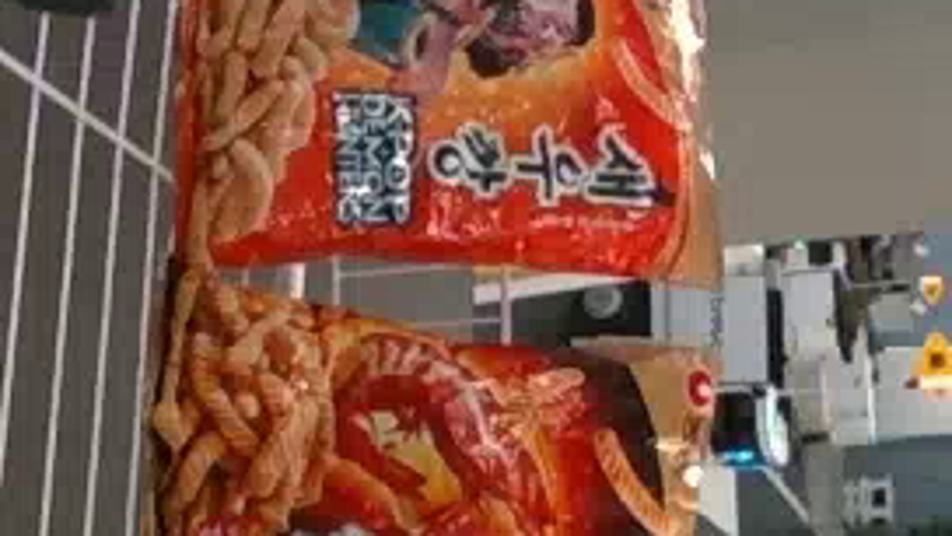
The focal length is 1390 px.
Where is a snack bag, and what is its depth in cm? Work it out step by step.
Pixel: (470, 92)
Endpoints: (181, 57), (698, 80)
Size in the image = sqrt((698 - 181)**2 + (80 - 57)**2) = 518 px
Real size ~ 20.2 cm
Distance from the camera = focal length * real size / size in the image = 1390 * 20.2 / 518 = 54.2 cm
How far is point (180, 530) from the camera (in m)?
0.464
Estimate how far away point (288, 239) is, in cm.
51.2
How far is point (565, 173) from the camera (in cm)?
54.5
